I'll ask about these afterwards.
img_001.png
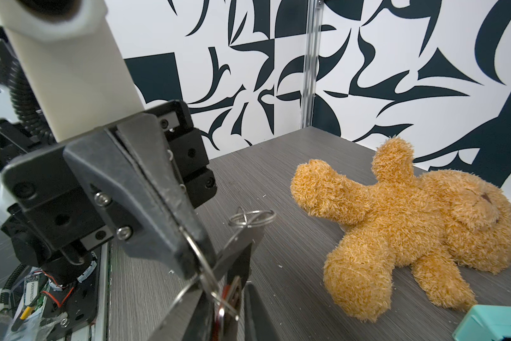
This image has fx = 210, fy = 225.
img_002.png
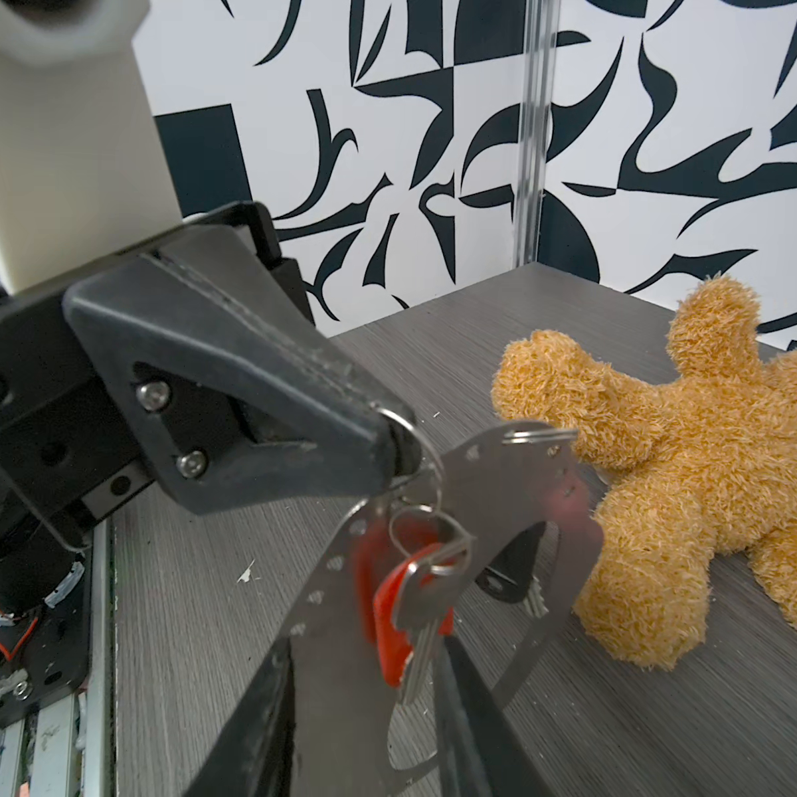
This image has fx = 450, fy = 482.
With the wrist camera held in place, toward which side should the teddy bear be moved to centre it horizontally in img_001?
left

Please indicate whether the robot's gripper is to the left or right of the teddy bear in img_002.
left

